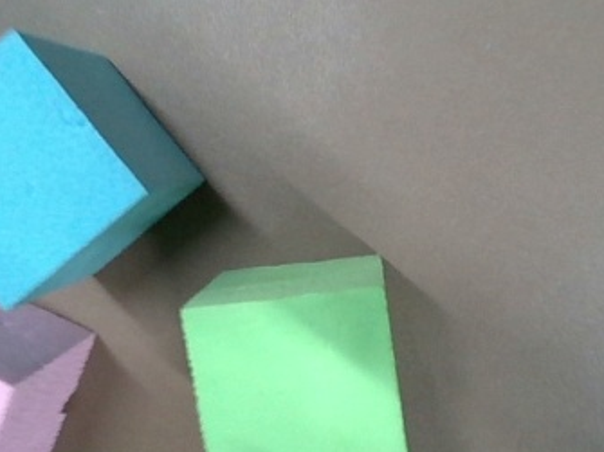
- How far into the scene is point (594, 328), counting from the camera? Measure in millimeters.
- 248 mm.
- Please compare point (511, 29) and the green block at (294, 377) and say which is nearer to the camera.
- The green block at (294, 377).
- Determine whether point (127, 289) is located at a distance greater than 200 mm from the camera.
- Yes.
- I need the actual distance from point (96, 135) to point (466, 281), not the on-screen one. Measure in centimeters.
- 13.6 cm.
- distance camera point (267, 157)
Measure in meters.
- 0.258 m.
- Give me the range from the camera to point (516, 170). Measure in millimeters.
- 246 mm.
